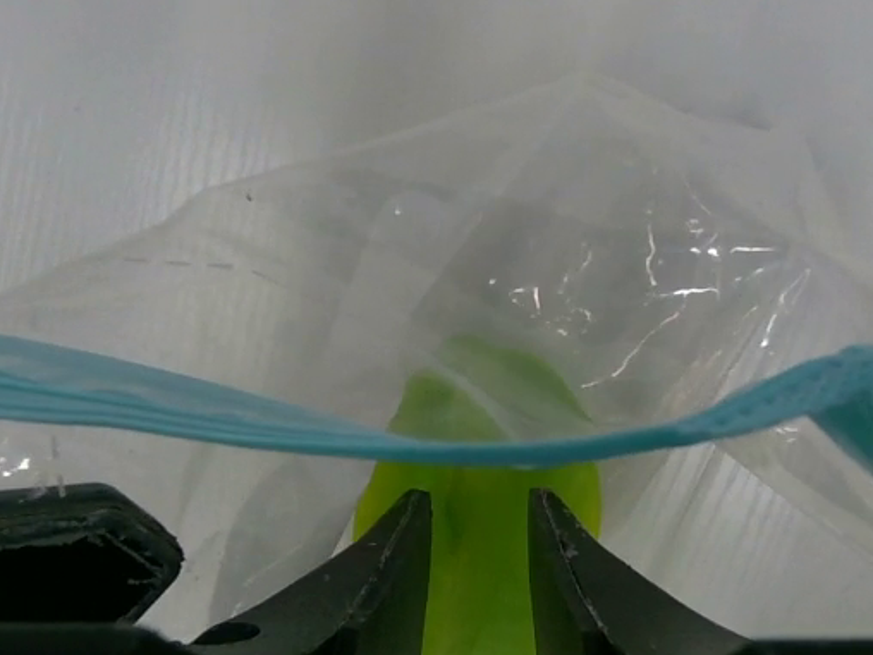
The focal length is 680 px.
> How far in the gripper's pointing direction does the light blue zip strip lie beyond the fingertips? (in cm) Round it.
6
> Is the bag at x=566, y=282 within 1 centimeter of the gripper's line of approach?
Nope
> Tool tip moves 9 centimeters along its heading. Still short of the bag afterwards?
Nope
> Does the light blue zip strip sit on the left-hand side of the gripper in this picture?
Yep
